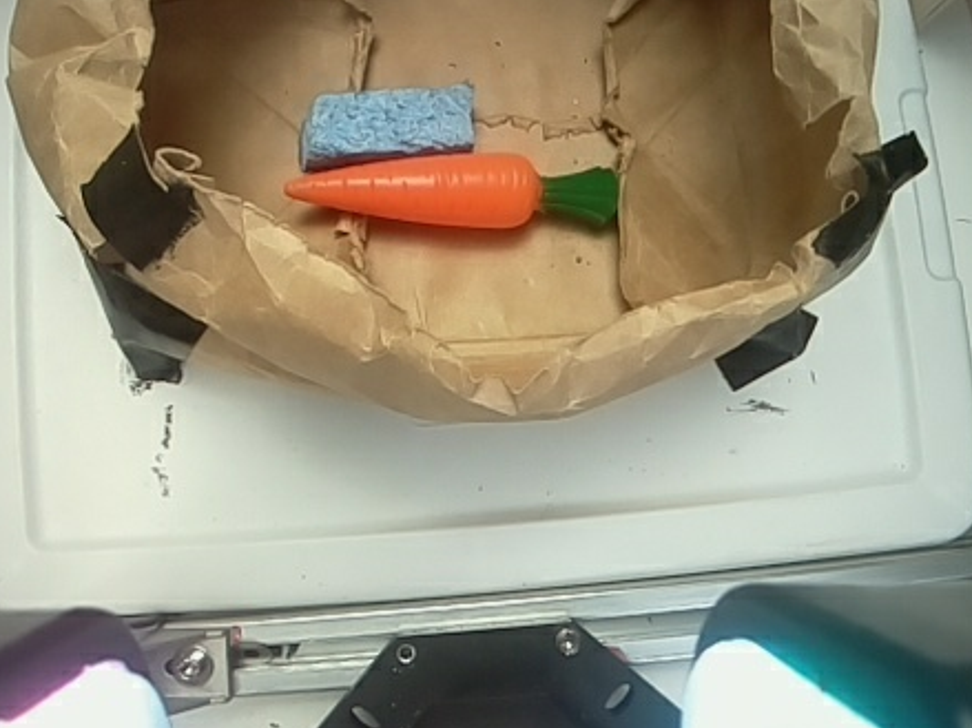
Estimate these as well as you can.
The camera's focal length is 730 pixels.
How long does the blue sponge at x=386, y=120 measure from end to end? 2.6 in
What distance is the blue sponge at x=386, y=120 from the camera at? 10.7 in
